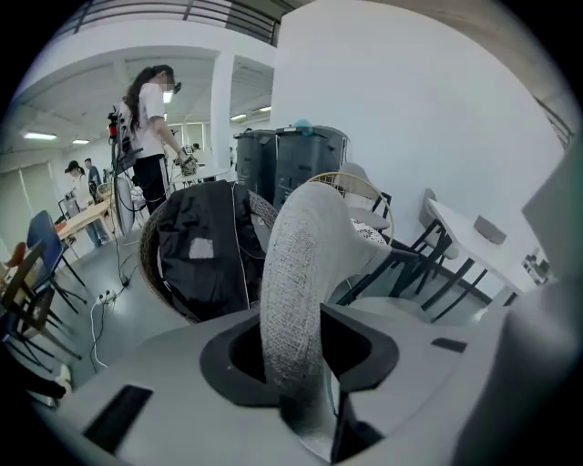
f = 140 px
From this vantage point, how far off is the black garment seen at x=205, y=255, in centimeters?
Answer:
45 cm
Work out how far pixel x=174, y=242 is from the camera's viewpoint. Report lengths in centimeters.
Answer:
39 cm
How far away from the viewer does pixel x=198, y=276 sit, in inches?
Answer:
15 in
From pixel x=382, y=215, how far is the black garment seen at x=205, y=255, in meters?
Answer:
1.46 m
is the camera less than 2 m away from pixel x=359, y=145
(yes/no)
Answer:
yes
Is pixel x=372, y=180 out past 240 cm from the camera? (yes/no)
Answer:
no
